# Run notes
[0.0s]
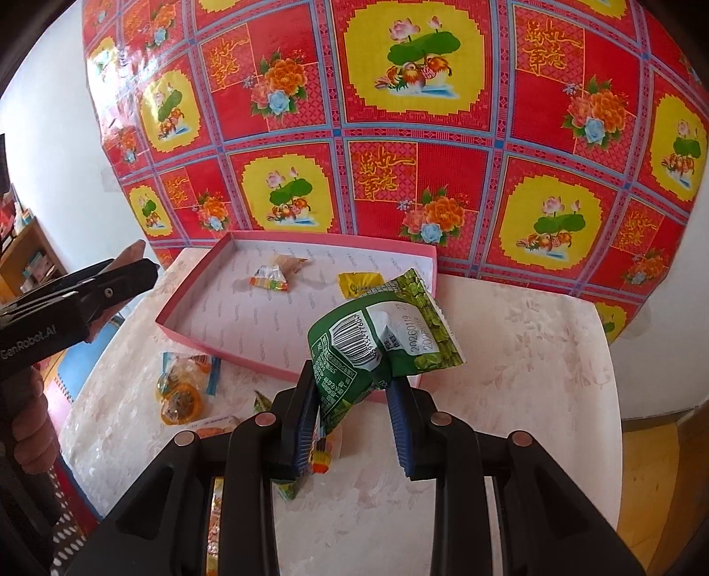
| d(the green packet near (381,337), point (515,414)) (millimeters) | 168 |
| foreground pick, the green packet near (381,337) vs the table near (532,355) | green packet |
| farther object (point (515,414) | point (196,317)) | point (196,317) |
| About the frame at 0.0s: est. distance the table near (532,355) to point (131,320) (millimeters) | 487 |
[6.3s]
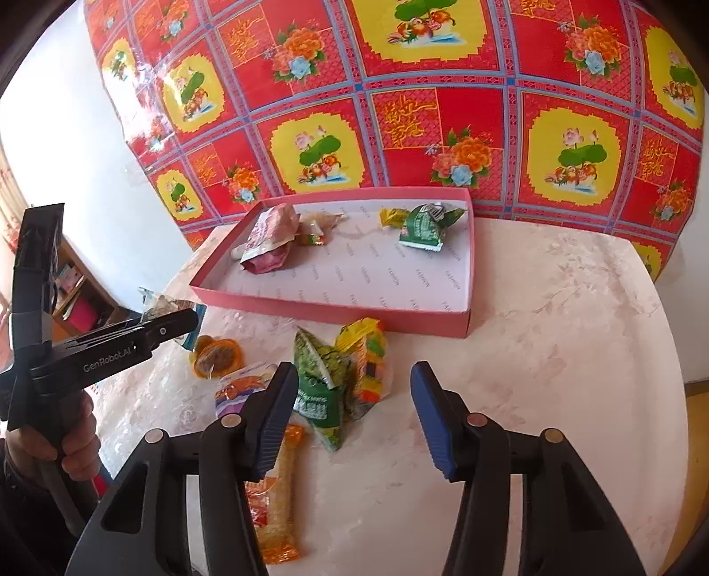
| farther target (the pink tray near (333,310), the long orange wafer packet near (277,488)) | pink tray |
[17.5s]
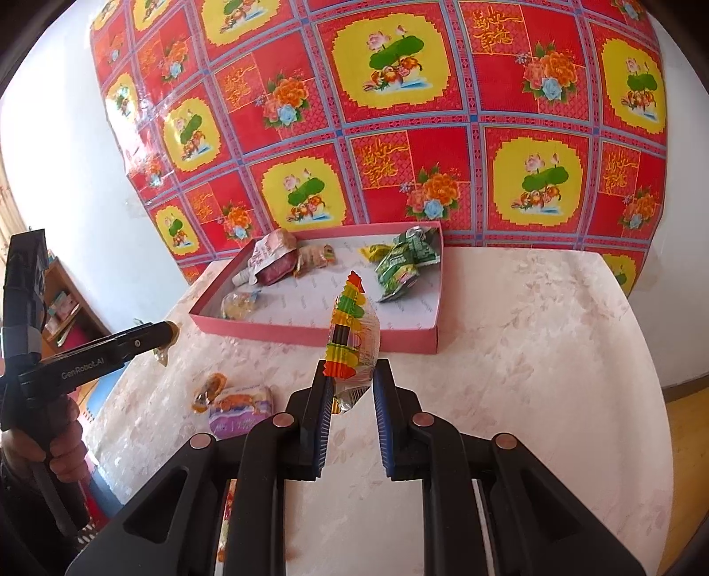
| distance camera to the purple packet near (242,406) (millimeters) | 192 |
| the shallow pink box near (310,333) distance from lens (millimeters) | 230 |
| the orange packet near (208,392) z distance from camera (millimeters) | 212 |
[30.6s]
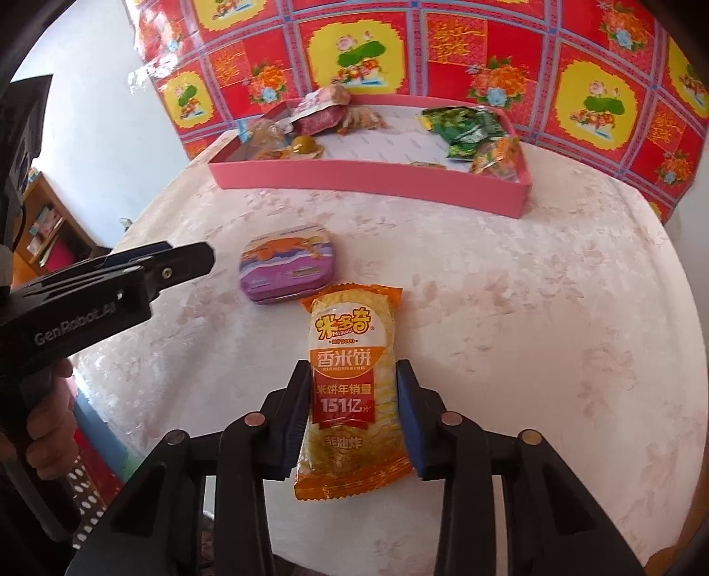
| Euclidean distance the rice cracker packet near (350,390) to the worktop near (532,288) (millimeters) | 124 |
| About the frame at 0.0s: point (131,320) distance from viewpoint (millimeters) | 287 |
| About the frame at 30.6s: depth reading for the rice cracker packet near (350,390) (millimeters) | 104 |
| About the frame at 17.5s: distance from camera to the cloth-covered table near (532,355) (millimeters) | 181 |
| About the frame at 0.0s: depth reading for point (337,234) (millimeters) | 311 |
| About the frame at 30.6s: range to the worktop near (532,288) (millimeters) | 141 |
